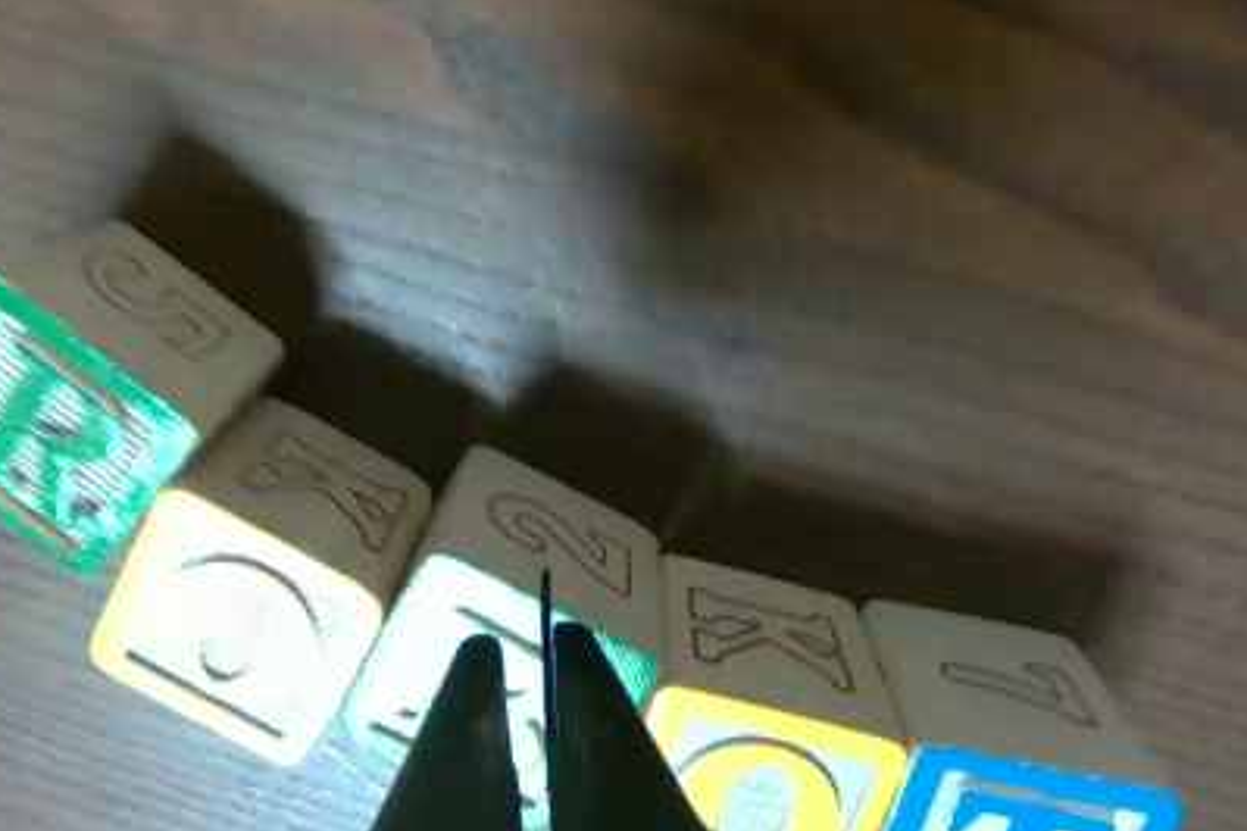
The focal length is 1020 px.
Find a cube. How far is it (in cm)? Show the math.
Position in the image: (260, 579)
Endpoints: (187, 716), (339, 433)
Size in pixels = sqrt((339 - 187)**2 + (716 - 433)**2) = 321 px
True size ~ 4.1 cm
Distance = focal length * true size / size in pixels = 1020 * 4.1 / 321 = 13.0 cm
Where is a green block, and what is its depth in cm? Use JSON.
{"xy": [29, 423], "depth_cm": 11.5}
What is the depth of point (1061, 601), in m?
0.138
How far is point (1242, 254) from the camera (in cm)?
12.1
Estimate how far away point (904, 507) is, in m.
0.137
